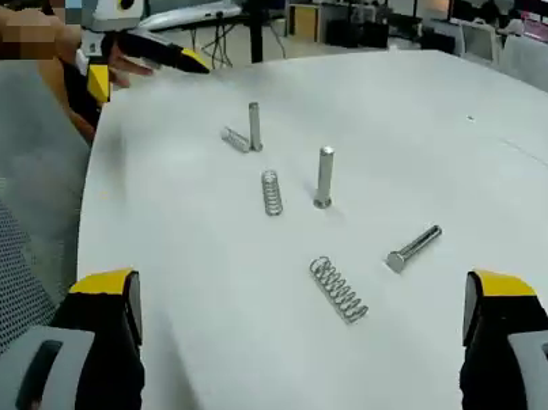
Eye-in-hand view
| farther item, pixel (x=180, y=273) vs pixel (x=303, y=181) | pixel (x=303, y=181) |
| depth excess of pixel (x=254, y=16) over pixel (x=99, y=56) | 0.41 metres |
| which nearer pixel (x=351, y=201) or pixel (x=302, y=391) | pixel (x=302, y=391) |
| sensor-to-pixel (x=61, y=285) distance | 0.21 metres |
